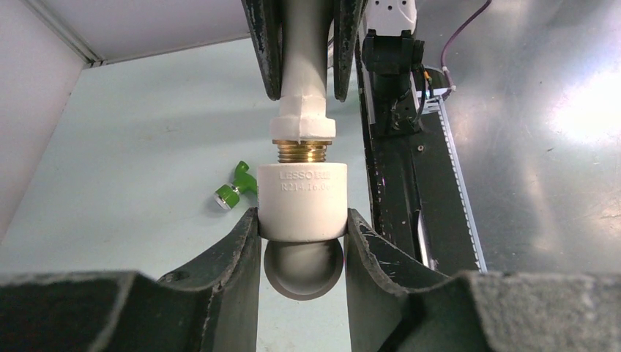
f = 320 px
### To touch the white fitting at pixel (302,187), would the camera have to travel farther than the green faucet is from it?
no

### Which wording, closer to or farther from, turns 'the white fitting is ___ the lens than the green faucet' into an incorrect statement?
farther from

